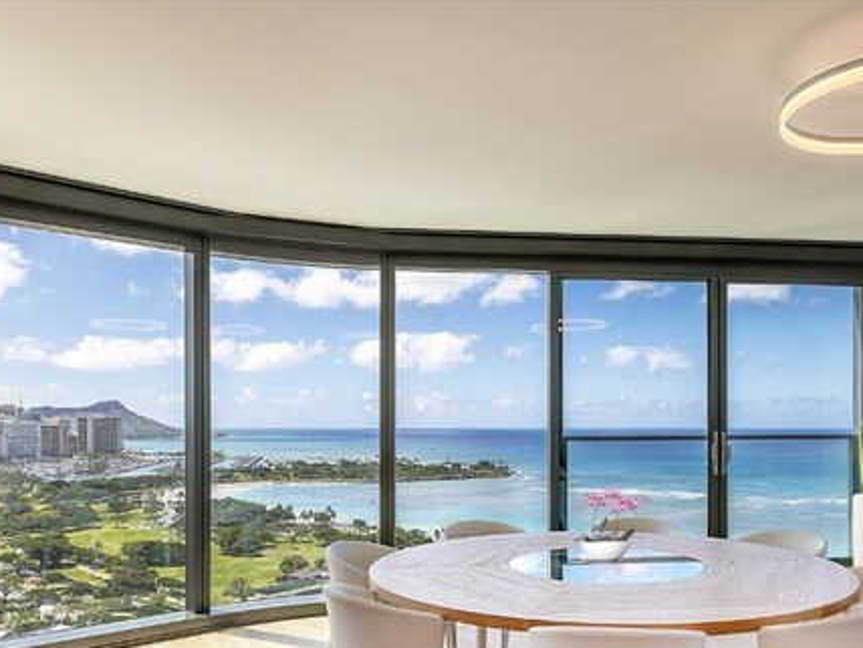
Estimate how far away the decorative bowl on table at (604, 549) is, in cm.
307.8
